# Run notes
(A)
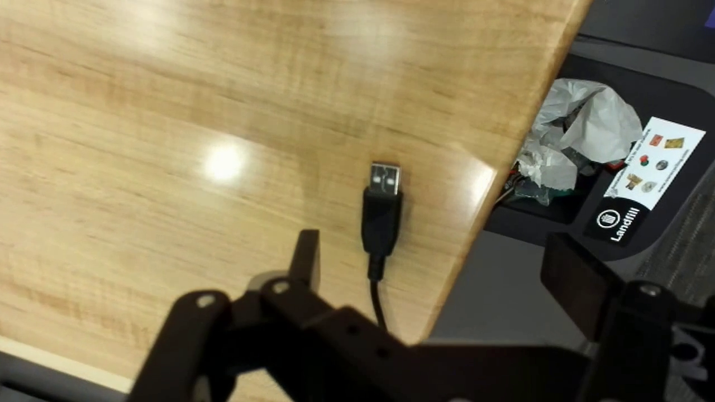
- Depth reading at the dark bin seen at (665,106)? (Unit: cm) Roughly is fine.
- 57 centimetres.
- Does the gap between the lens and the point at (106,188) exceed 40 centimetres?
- No.
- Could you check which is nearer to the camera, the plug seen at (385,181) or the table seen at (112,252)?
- The plug.
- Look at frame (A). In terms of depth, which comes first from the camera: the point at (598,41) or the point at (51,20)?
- The point at (51,20).
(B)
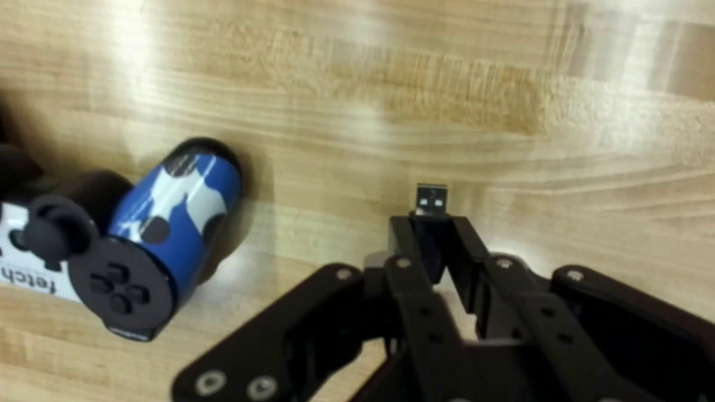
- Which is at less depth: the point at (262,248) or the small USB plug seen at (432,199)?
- The small USB plug seen at (432,199).
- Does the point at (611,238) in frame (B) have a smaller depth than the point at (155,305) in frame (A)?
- Yes.
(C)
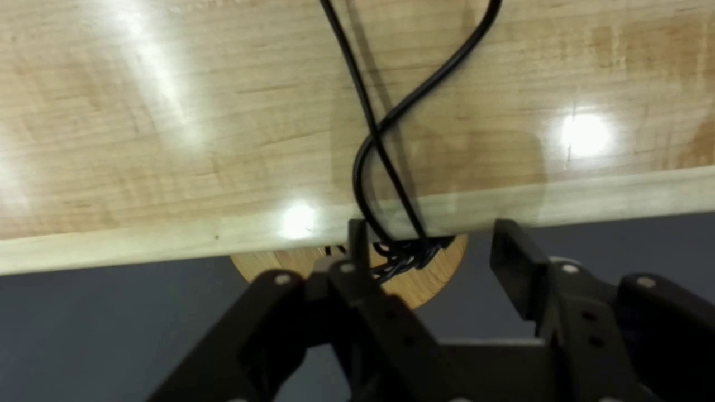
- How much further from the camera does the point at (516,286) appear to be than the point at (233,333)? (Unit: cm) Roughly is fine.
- 5 centimetres.
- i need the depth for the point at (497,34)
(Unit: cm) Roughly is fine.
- 14 centimetres.
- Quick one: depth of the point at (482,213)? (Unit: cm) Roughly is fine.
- 17 centimetres.
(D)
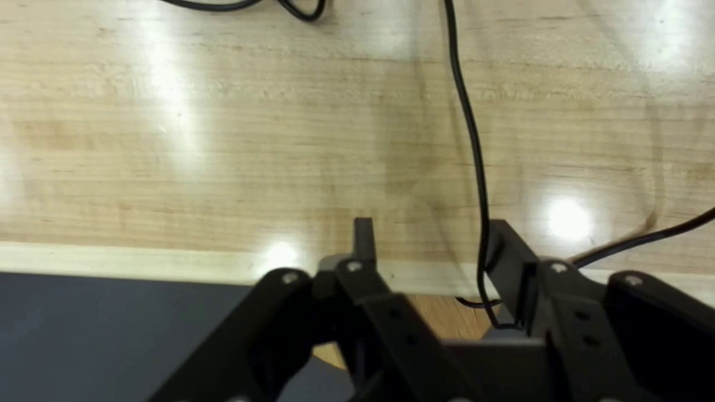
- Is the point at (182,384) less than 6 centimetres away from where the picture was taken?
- No.
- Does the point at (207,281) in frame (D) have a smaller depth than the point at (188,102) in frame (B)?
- No.
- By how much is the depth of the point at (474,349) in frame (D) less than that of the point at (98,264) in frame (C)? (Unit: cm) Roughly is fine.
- 10 centimetres.
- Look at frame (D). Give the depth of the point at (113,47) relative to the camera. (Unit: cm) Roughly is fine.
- 19 centimetres.
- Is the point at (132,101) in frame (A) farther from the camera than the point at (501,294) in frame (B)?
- Yes.
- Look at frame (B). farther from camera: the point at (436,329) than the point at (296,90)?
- No.
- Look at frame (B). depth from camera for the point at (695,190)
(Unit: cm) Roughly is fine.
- 18 centimetres.
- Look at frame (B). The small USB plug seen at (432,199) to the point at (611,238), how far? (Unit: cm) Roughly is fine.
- 9 centimetres.
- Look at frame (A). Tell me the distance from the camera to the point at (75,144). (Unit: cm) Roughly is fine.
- 20 centimetres.
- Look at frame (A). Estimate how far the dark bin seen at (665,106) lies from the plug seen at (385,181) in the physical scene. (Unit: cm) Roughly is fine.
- 59 centimetres.
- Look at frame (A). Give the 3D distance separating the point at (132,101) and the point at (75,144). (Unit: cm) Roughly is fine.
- 4 centimetres.
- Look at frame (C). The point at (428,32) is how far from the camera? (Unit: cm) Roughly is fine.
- 14 centimetres.
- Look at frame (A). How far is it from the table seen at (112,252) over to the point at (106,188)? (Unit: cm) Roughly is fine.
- 4 centimetres.
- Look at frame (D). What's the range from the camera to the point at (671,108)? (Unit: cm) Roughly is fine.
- 18 centimetres.
